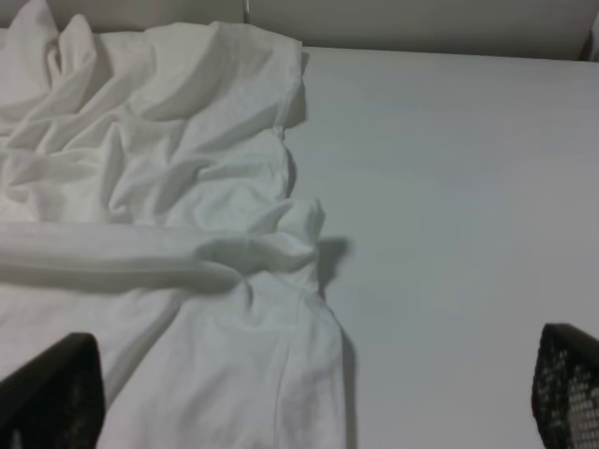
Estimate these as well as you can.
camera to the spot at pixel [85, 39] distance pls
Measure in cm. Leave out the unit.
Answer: 62.9
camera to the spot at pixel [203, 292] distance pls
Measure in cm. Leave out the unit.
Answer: 42.5
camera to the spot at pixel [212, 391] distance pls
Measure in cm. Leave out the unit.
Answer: 36.7
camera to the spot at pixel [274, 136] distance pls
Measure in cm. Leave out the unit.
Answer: 55.0
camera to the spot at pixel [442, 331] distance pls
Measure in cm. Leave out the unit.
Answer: 42.5
